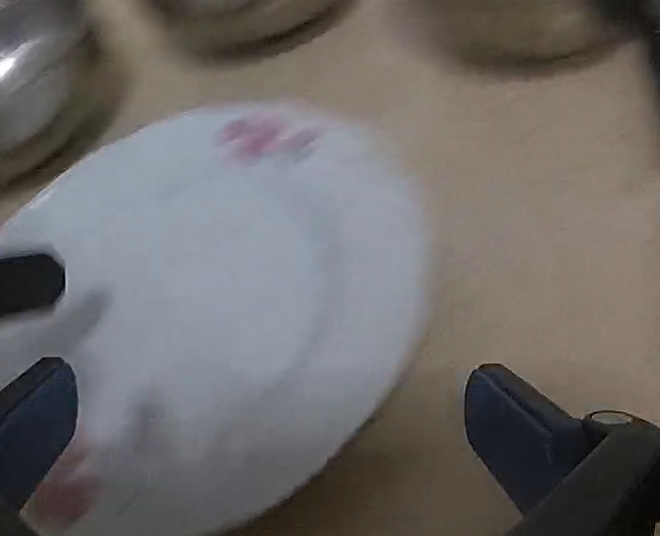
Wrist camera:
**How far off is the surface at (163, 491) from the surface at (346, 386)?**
5.2 centimeters

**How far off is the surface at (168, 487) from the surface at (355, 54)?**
18.8 centimeters

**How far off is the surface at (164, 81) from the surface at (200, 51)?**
2.3 centimeters

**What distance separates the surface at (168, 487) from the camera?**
17.7 centimeters

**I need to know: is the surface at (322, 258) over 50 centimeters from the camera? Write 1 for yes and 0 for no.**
0

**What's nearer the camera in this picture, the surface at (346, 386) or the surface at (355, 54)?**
the surface at (346, 386)

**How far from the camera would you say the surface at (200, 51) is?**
32.9 centimeters

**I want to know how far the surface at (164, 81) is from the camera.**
32.0 centimeters

